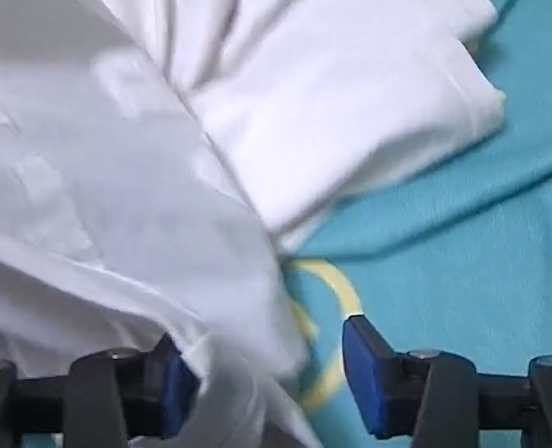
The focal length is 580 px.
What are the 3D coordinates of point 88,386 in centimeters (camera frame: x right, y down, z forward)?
(-2.8, 2.5, 8.3)

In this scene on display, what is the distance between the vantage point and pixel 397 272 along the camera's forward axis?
0.771 ft

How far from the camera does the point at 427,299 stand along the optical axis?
0.738 feet

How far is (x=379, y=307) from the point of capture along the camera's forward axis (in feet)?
0.744

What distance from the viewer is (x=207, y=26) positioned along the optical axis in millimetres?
328

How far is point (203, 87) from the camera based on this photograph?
30.7cm

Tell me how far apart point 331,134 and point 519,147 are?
0.299ft

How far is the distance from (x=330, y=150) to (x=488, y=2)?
0.399 feet

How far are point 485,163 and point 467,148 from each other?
1.3 centimetres

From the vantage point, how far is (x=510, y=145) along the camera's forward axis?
10.21 inches

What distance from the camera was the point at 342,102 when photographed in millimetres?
266

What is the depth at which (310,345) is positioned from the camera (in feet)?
0.715

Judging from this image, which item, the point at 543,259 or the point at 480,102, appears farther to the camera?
the point at 480,102

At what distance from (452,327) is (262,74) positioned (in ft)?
0.527

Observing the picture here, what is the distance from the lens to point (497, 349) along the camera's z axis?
20.5cm

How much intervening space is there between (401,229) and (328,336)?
0.056 m

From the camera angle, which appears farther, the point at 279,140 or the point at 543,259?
the point at 279,140

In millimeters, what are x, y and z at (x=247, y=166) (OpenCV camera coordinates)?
(-13, -26, 264)

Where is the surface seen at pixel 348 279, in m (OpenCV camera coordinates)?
(0.030, 0.023, 0.237)

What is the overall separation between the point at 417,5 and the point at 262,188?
0.119 m
